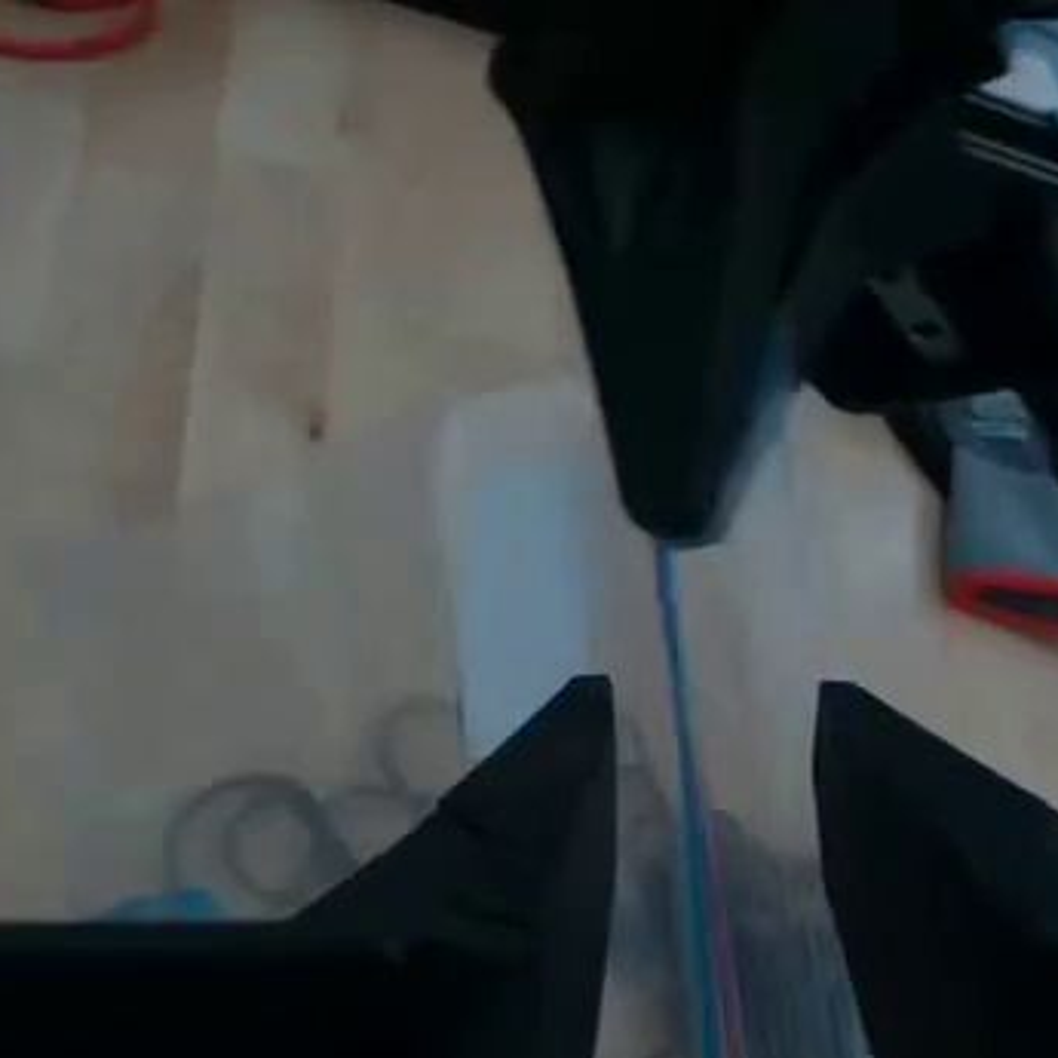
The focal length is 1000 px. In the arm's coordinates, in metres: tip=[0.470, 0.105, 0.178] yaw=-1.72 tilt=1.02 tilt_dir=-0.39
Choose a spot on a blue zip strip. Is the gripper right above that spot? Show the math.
Blue zip strip: at (670, 581)
Going straight down, the gripper lands at: (385, 1017)
Error right in the image ≈ 0.077 m
Error up in the image ≈ 0.146 m
Image right, in the arm's axes = (cos(yaw), sin(yaw)) = (cos(-1.72), sin(-1.72)) = (-0.149, -0.989)
Image up, in the arm's axes = (-sin(yaw), cos(yaw)) = (0.989, -0.149)
Move = error right × image right + error up × image up = 0.077 × (-0.149, -0.989) + 0.146 × (0.989, -0.149) = (0.133, -0.098) m
Goal = tip + move = (0.470, 0.105) + (0.133, -0.098) = (0.603, 0.007) m
Length of the move = √(0.133² + (-0.098)²) = 0.165 m
Lined up (within 0.02 m)? 0.165 ≥ 0.02, so no
